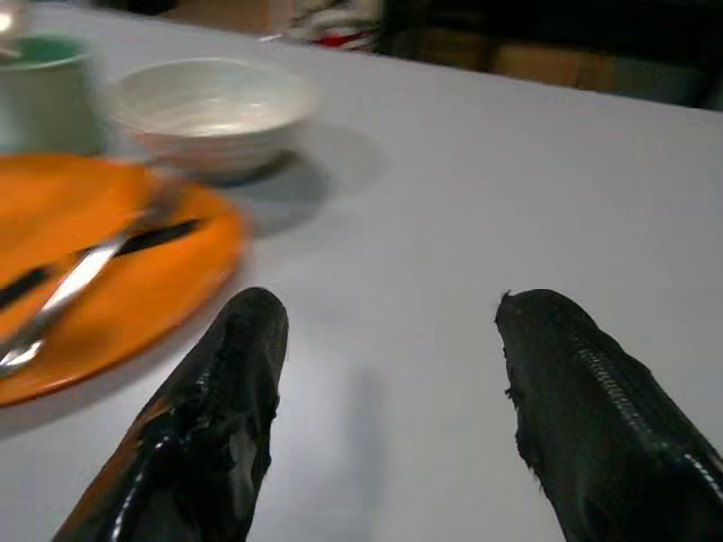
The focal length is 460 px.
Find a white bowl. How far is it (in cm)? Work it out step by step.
Pixel: (209, 113)
Edges: (111, 100), (297, 130)
Apparent size = sqrt((297 - 111)**2 + (130 - 100)**2) = 188 px
True size ~ 15.0 cm
Depth = focal length * true size / apparent size = 460 * 15.0 / 188 = 36.7 cm
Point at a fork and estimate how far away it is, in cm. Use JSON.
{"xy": [68, 296], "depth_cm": 25.5}
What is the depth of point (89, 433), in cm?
20.4
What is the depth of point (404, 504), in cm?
19.1
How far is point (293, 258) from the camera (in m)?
0.302
